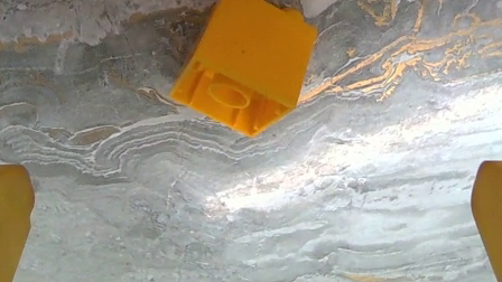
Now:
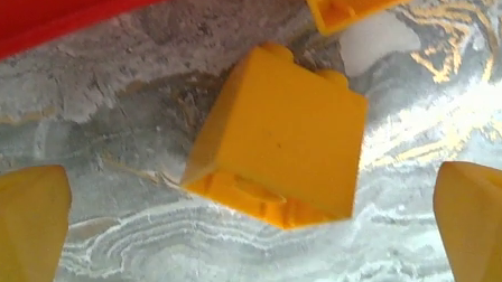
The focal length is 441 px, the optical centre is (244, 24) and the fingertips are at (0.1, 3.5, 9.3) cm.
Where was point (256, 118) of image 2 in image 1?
[226, 31]
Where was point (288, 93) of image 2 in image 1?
[252, 16]
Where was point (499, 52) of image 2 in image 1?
[428, 3]
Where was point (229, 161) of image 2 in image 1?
[203, 59]
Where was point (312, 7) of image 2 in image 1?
out of view
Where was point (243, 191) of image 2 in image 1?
[217, 98]
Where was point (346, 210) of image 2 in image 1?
[294, 102]
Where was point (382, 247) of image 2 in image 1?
[332, 164]
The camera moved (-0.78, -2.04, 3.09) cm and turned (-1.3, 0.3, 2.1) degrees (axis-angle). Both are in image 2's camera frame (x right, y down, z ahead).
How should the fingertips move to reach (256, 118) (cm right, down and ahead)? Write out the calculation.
Match in image 1: (226, 31)
Lens distortion: small
With the camera's turn undone = (226, 31) rotated by (1.3, -0.3, -2.1) degrees = (224, 22)
Shift in y = 22 − 118 = -96 px
Pixels from centre = 22 − 24 = -2 px
Depth = (focal length × move down − pixels from centre × move ahead) / shift = (441 × (-2.04) − (-2) × 3.09) / (-96) = (-899.64 − (-6.18)) / (-96) = -893.46 / (-96) = 9.3 cm
Right of the camera = (x − centre x) × depth / focal length = (256 − 244) × 9.3 / 441 = 0.3 cm
Down from the camera = (y − centre y) × depth / focal length = (118 − 24) × 9.3 / 441 = 2.0 cm
From the fingertips = (right, down, depth) − fingertips = (0.3, 2.0, 9.3) − (0.1, 3.5, 9.3) = (0.2, -1.5, 0.0) cm
If I closed now, would that point be between the fingertips? maybe
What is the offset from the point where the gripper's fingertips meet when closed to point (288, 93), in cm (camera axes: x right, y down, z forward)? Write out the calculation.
Match in image 1: (252, 16)
Lens distortion: small
With the camera's turn undone = (252, 16) rotated by (1.3, -0.3, -2.1) degrees = (249, 6)
Shift in y = 6 − 93 = -87 px
Pixels from centre = 6 − 24 = -18 px
Depth = (focal length × move down − pixels from centre × move ahead) / shift = (441 × (-2.04) − (-18) × 3.09) / (-87) = (-899.64 − (-55.62)) / (-87) = -844.02 / (-87) = 9.7 cm
Right of the camera = (x − centre x) × depth / focal length = (288 − 244) × 9.7 / 441 = 1.0 cm
Down from the camera = (y − centre y) × depth / focal length = (93 − 24) × 9.7 / 441 = 1.5 cm
From the fingertips = (right, down, depth) − fingertips = (1.0, 1.5, 9.7) − (0.1, 3.5, 9.3) = (0.9, -2.0, 0.4) cm
If I closed now, would that point be between the fingertips? maybe
